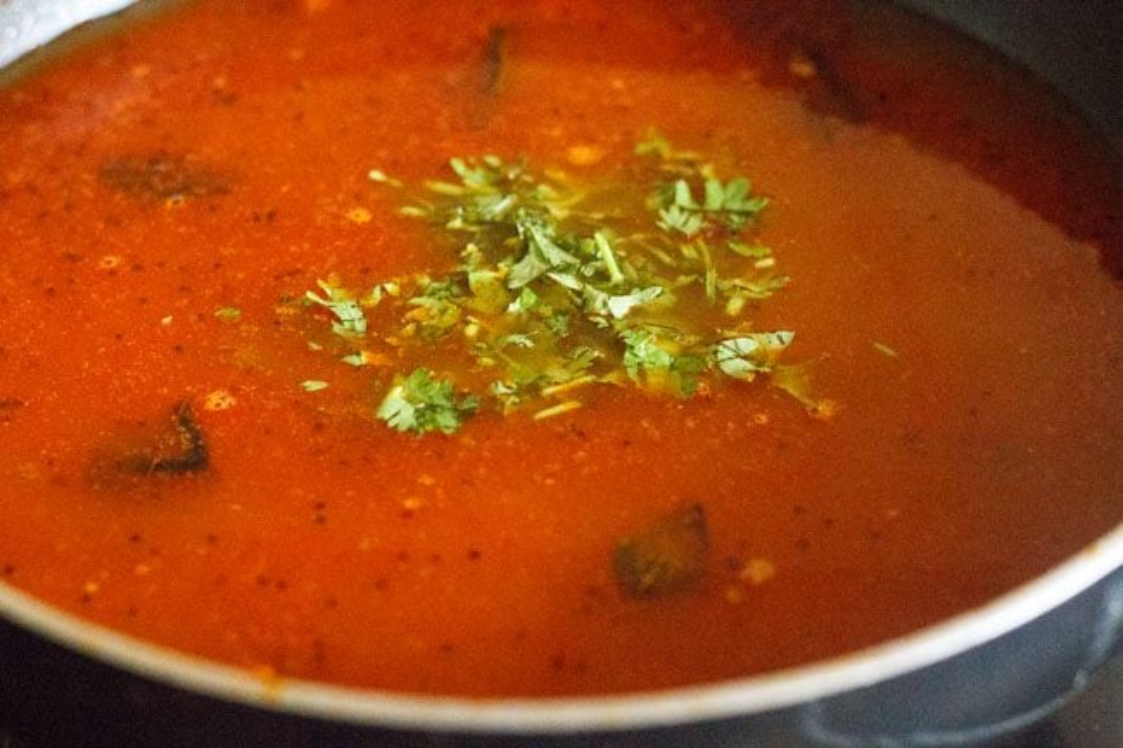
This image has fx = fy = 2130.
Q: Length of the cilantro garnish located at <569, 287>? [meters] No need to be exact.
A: 0.08
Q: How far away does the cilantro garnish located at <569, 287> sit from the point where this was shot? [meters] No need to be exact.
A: 0.40
